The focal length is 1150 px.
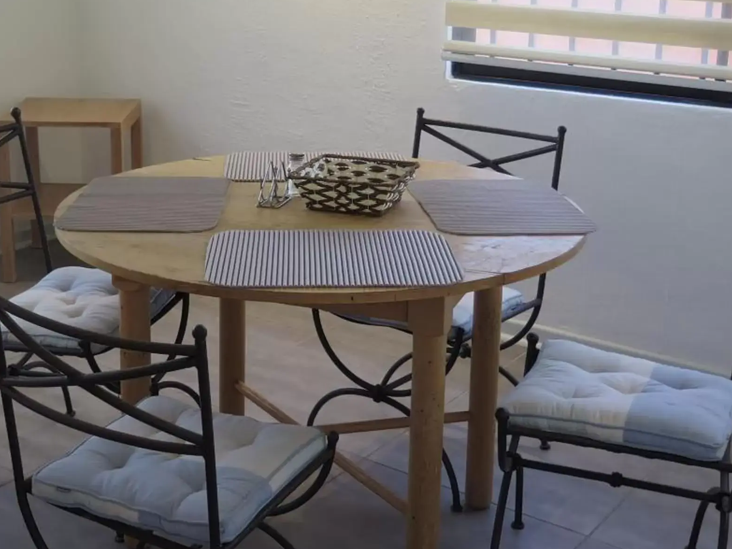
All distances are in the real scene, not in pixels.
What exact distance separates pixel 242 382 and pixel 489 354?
65cm

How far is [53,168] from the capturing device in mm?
4769

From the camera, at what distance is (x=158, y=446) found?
5.99 ft

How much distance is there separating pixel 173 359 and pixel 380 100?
229 centimetres

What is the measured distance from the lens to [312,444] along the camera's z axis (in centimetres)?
214

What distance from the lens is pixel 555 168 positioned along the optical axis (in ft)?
10.2

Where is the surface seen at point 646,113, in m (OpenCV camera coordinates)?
(0.85, -0.49, 3.53)

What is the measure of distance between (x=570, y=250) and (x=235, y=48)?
7.65 feet

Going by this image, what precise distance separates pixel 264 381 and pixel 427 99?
3.74ft

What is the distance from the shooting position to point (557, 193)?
9.05 ft

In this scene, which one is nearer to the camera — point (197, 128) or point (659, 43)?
point (659, 43)

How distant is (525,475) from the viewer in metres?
2.98

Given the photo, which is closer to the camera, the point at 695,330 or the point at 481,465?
the point at 481,465

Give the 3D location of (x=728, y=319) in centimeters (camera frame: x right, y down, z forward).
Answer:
(108, 13, 352)

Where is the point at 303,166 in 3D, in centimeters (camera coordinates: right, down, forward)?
(-15, -26, 278)

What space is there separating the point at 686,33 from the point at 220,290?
1.95 m

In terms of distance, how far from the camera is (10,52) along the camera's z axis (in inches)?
177

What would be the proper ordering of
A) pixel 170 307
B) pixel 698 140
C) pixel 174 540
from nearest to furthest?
1. pixel 174 540
2. pixel 170 307
3. pixel 698 140

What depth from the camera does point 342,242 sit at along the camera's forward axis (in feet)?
7.67

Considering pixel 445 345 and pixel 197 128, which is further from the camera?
pixel 197 128

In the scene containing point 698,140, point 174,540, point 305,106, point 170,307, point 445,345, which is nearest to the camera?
point 174,540

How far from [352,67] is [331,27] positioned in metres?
0.17

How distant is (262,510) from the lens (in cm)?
198
